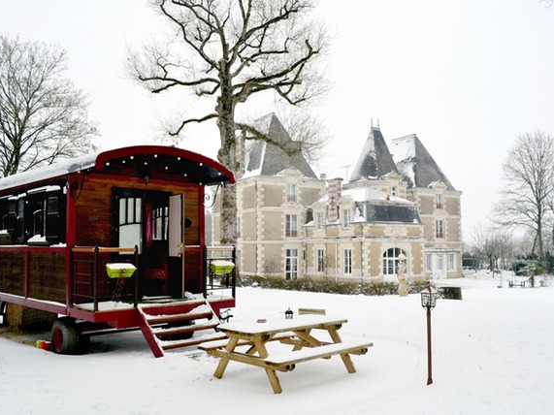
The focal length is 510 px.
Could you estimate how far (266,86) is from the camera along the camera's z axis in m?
20.5

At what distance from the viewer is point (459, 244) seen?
4399 cm

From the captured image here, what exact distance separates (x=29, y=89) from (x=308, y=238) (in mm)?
20293

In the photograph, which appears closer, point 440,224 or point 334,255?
point 334,255

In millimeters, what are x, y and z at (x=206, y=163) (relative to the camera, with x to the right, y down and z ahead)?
(-1360, -848, 9832)

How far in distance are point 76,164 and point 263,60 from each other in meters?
13.7

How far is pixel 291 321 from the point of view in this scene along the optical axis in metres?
7.01

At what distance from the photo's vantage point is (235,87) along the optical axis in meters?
20.1

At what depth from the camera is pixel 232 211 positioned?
1933 cm

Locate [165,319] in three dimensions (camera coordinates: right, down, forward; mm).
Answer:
(-1895, 1903, 8676)

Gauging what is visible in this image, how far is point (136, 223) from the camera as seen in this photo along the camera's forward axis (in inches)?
394

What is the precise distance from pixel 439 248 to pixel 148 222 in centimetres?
3571

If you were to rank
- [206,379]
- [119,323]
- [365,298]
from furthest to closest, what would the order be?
[365,298], [119,323], [206,379]

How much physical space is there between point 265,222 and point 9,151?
17.4 m

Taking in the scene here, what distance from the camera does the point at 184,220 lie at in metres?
10.4

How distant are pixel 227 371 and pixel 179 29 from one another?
54.6ft

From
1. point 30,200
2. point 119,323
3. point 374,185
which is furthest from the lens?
point 374,185

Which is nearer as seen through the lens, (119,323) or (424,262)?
(119,323)

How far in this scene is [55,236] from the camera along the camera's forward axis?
30.1 feet

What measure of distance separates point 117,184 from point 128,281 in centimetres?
191

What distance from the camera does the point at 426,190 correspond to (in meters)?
42.7

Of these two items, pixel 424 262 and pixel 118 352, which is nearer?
pixel 118 352

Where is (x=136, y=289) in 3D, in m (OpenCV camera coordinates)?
(-2.29, 1.34, 8.32)
